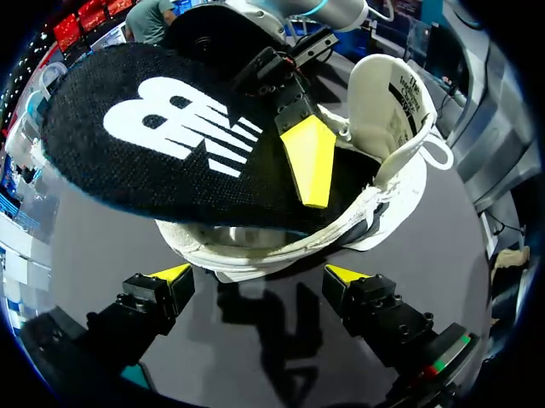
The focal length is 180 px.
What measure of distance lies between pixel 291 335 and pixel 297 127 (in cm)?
17.9

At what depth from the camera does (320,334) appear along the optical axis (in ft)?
0.46

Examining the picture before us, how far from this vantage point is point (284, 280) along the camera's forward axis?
16.9 cm

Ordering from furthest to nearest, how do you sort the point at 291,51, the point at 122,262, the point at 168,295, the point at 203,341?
the point at 122,262 → the point at 203,341 → the point at 291,51 → the point at 168,295

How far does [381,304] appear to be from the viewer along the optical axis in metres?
0.06

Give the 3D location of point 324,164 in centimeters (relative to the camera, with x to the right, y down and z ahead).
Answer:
(2.7, -1.8, 7.8)

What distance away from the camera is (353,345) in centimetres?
12.8

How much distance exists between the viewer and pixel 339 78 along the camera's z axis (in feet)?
1.12

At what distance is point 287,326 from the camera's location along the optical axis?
147mm

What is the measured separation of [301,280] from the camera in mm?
168

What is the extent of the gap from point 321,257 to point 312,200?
12.2 cm

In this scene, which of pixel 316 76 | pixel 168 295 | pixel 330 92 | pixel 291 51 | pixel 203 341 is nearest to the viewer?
pixel 168 295

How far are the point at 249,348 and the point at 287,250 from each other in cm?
13.0

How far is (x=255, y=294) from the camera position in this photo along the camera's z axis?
0.538ft

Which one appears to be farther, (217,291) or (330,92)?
(330,92)

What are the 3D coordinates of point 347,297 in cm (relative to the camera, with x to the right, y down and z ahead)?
(4.2, 4.9, 7.8)

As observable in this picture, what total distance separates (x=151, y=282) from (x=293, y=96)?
114 millimetres

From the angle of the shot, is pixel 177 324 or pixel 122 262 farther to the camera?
pixel 122 262

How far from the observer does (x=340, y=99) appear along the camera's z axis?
0.29 metres

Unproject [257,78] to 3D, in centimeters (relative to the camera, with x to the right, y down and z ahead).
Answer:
(-0.6, -8.3, 9.8)

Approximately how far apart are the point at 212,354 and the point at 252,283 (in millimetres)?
96

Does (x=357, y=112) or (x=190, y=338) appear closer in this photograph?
(x=357, y=112)

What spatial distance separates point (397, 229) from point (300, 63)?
20.6 cm
